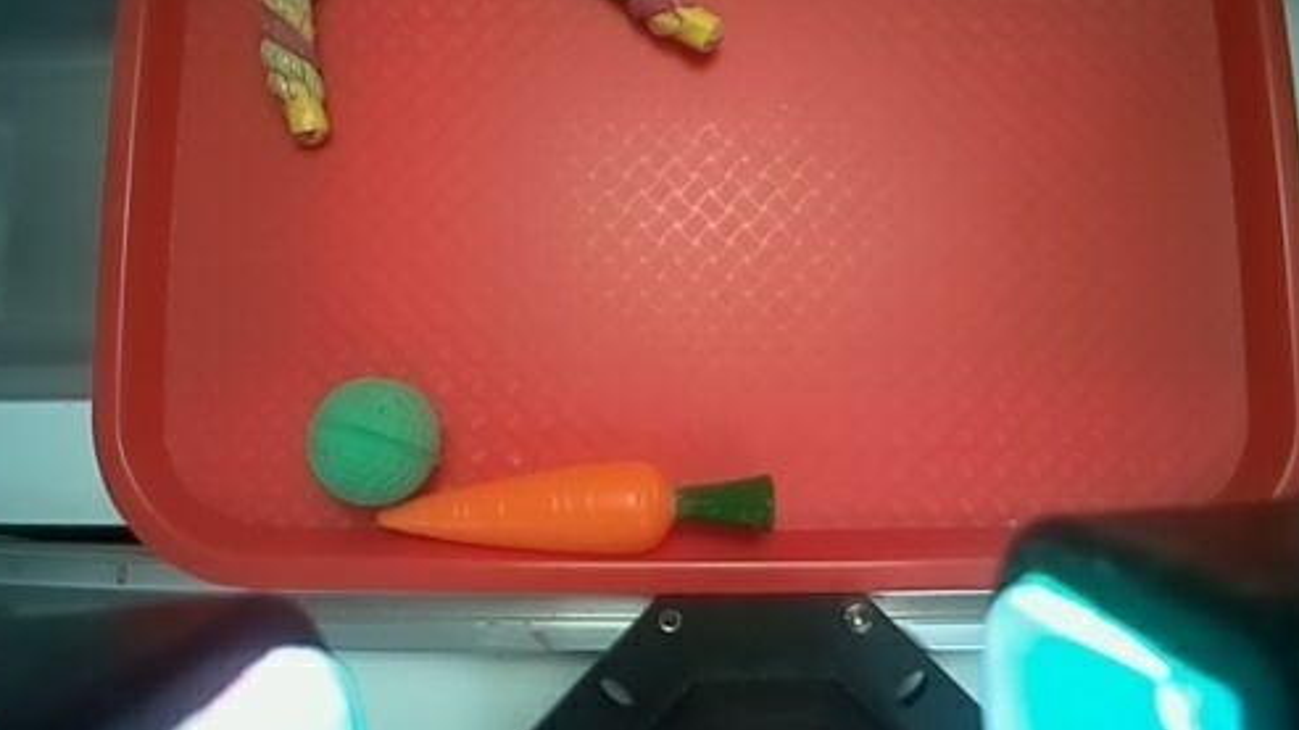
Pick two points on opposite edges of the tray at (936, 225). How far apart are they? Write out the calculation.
Physical span ≈ 41.4 cm
Opposite edges: (109, 163), (1297, 163)
Span in the image = 1297 - 109 = 1188 px
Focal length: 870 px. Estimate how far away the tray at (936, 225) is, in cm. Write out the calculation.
Distance = focal length × physical span / span in the image = 870 × 41.4 / 1188 = 30.3 cm
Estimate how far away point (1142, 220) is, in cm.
30.5
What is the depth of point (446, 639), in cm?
29.0
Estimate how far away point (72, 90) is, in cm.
31.3
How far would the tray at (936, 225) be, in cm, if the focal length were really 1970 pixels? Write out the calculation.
Distance = focal length × physical span / span in the image = 1970 × 41.4 / 1188 = 68.7 cm
